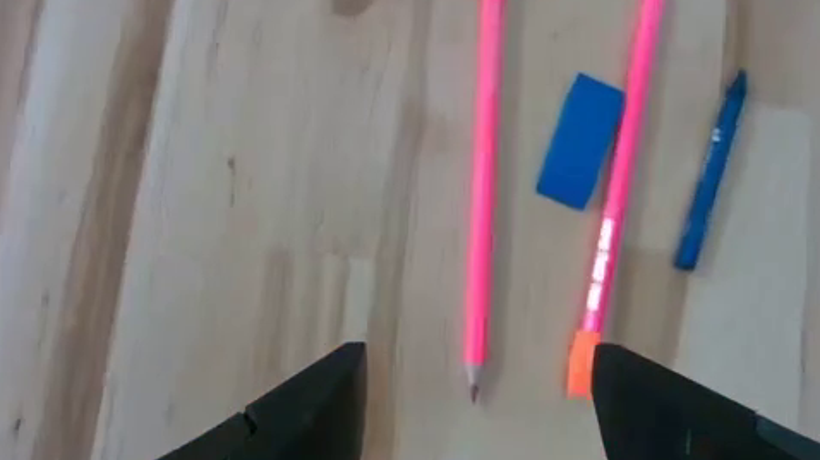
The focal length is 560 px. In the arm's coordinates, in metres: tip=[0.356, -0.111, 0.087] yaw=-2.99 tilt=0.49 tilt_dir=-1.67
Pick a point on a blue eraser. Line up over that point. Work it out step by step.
Blue eraser: pixel (582, 117)
Going straight down, the gripper lands at: (434, 359)
Gap right in the image ≈ 0.059 m
Gap up in the image ≈ 0.093 m
Image right, in the arm's axes = (cos(yaw), sin(yaw)) = (cos(-2.99), sin(-2.99)) = (-0.989, -0.151)
Image up, in the arm's axes = (-sin(yaw), cos(yaw)) = (0.151, -0.989)
Move = gap right × image right + gap up × image up = 0.059 × (-0.989, -0.151) + 0.093 × (0.151, -0.989) = (-0.044, -0.101) m
Target = tip + move = (0.356, -0.111) + (-0.044, -0.101) = (0.312, -0.212) m
Length of the move = √((-0.044)² + (-0.101)²) = 0.110 m
Lined up before the move (within 0.02 m)? 0.110 ≥ 0.02, so no
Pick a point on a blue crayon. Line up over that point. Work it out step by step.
Blue crayon: pixel (709, 174)
Going straight down, the gripper lands at: (434, 359)
Gap right in the image ≈ 0.111 m
Gap up in the image ≈ 0.072 m
Image right, in the arm's axes = (cos(yaw), sin(yaw)) = (cos(-2.99), sin(-2.99)) = (-0.989, -0.151)
Image up, in the arm's axes = (-sin(yaw), cos(yaw)) = (0.151, -0.989)
Move = gap right × image right + gap up × image up = 0.111 × (-0.989, -0.151) + 0.072 × (0.151, -0.989) = (-0.099, -0.088) m
Target = tip + move = (0.356, -0.111) + (-0.099, -0.088) = (0.257, -0.199) m
Length of the move = √((-0.099)² + (-0.088)²) = 0.132 m
Lined up before the move (within 0.02 m)? 0.132 ≥ 0.02, so no
